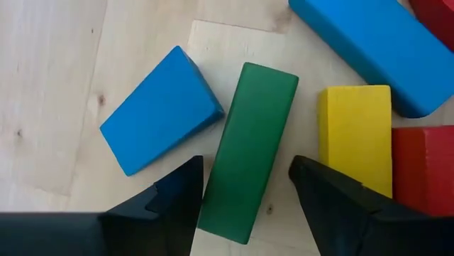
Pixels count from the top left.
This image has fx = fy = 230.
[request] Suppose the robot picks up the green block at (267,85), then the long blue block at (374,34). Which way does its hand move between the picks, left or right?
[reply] right
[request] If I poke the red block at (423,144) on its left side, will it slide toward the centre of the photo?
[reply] no
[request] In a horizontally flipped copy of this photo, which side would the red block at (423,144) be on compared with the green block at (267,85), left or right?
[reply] left
